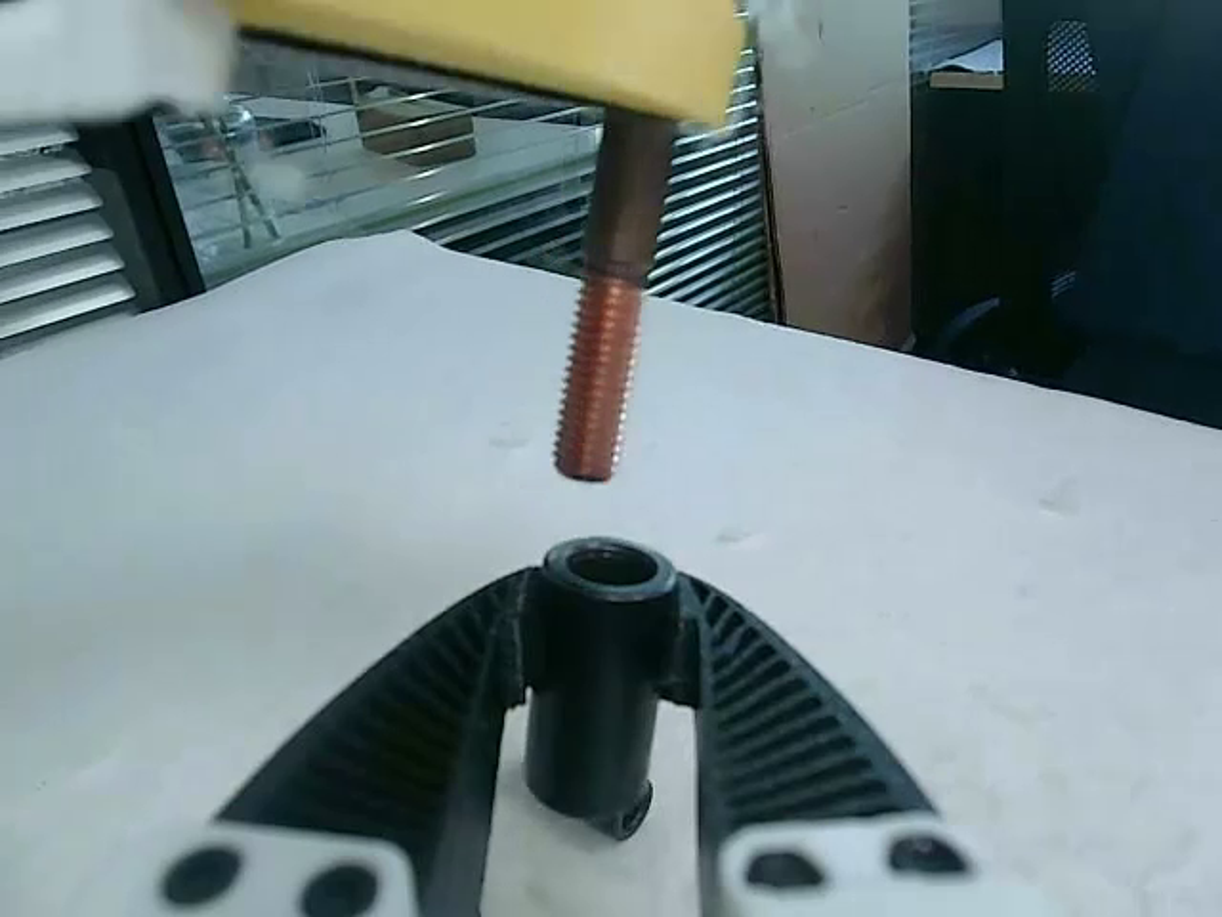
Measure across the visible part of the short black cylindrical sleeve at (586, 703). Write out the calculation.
Physical size: about 4.5 cm
Edge pixels: (566, 815), (616, 539)
Size in the image = sqrt((616 - 566)^2 + (815 - 539)^2) = 280 px
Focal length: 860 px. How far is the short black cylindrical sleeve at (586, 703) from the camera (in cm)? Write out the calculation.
Depth = focal length * physical size / size in the image = 860 * 4.5 / 280 = 13.8 cm
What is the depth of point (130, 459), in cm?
43.6
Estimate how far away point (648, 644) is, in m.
0.130
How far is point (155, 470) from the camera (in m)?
0.424
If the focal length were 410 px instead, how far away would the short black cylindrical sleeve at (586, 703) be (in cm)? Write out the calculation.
Depth = focal length * physical size / size in the image = 410 * 4.5 / 280 = 6.6 cm
